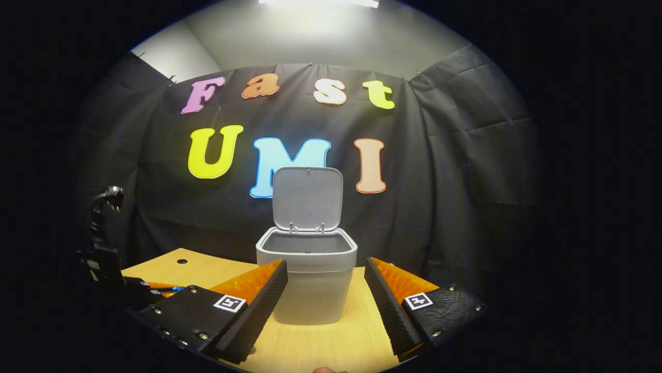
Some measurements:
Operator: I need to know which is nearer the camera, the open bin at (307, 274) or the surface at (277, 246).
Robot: the open bin at (307, 274)
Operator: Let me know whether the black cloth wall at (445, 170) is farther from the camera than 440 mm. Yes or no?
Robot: yes
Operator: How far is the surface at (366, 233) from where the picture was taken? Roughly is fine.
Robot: around 763 mm
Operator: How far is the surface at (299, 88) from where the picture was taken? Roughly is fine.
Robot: around 739 mm
